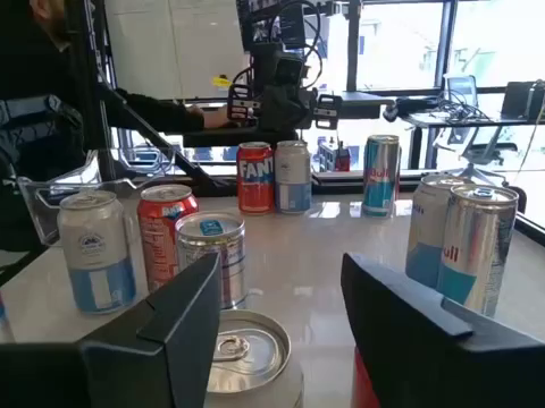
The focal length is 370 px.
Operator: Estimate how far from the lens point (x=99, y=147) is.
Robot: ~0.729m
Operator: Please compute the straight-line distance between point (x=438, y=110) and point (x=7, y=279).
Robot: ~2.777m
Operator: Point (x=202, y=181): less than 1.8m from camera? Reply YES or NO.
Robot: YES
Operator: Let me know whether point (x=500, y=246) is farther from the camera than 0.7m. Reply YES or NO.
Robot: NO
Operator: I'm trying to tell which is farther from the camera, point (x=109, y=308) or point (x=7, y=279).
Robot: Point (x=7, y=279)
